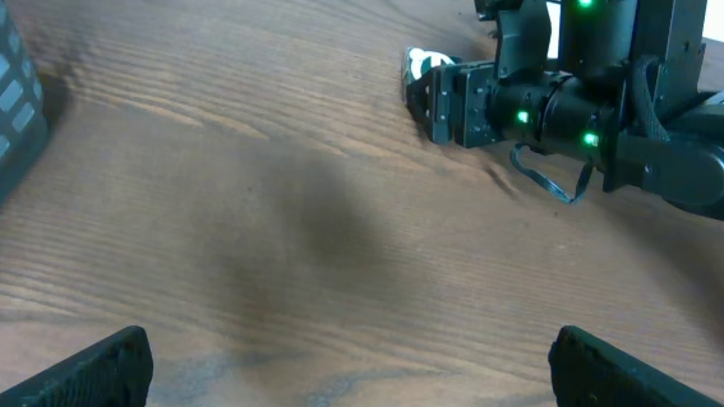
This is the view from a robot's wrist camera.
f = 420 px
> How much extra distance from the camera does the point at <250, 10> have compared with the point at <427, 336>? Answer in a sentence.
Compared with the point at <427, 336>, the point at <250, 10> is farther from the lens by 0.124 meters.
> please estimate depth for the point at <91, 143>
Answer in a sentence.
The point at <91, 143> lies at roughly 0.343 meters from the camera.
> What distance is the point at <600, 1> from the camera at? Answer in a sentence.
The point at <600, 1> sits 0.236 meters from the camera.
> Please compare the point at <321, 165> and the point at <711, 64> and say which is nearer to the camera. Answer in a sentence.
Between the point at <321, 165> and the point at <711, 64>, the one more in the foreground is the point at <321, 165>.
